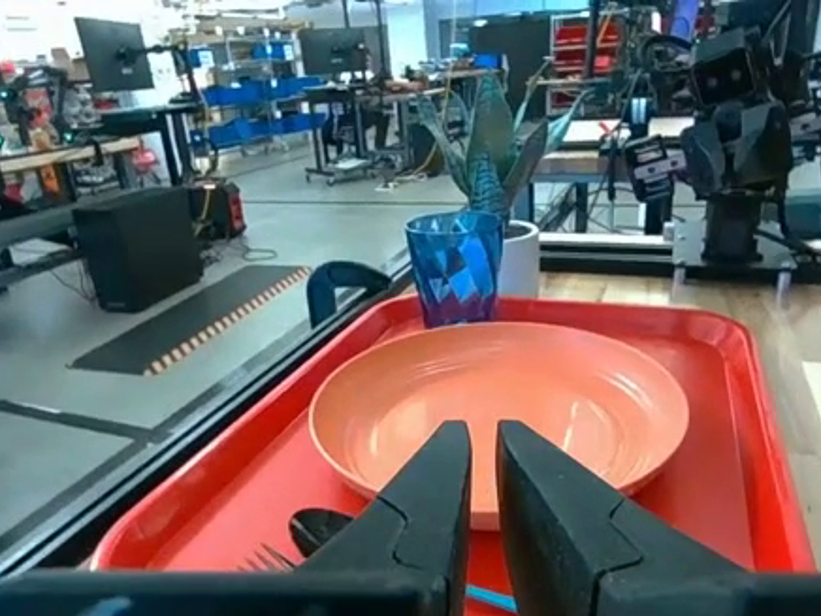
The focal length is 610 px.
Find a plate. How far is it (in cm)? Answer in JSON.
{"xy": [548, 375], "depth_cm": 48.7}
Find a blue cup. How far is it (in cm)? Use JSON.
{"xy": [456, 238], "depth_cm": 51.4}
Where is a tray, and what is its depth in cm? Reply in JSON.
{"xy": [217, 511], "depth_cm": 37.6}
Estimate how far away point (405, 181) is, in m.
5.606
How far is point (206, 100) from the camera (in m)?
4.794
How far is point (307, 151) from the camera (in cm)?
603.7
